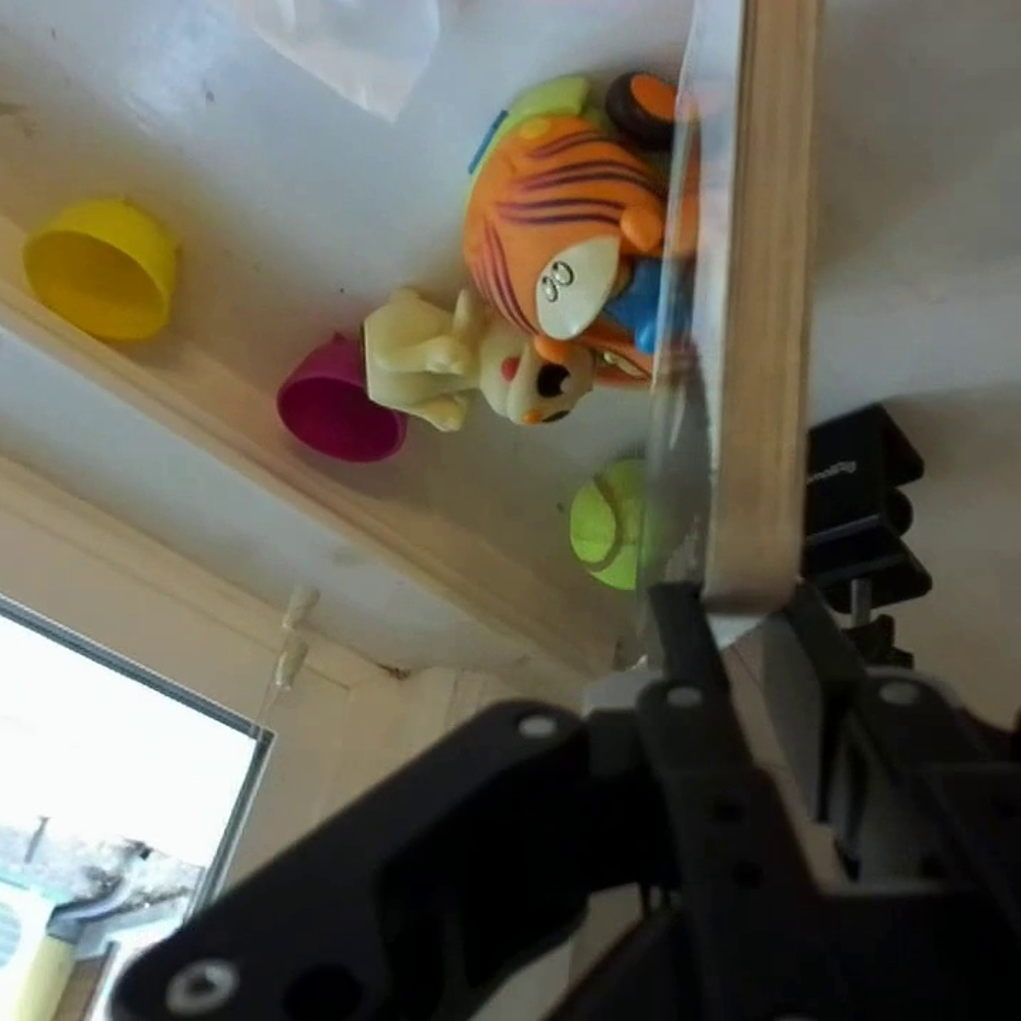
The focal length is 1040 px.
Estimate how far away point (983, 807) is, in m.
0.10
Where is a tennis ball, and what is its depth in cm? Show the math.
Location: (611, 498)
Edges: (599, 579), (612, 464)
Apparent span = sqrt((612 - 599)^2 + (579 - 464)^2) = 116 px
Actual span: about 5.6 cm
Distance from the camera = focal length * actual span / apparent span = 1040 * 5.6 / 116 = 50.2 cm
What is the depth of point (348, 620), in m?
0.55
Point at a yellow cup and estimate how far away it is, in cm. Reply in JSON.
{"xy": [101, 264], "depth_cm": 44.1}
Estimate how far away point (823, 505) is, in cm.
44.4
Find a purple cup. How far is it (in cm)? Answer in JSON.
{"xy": [335, 420], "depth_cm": 49.5}
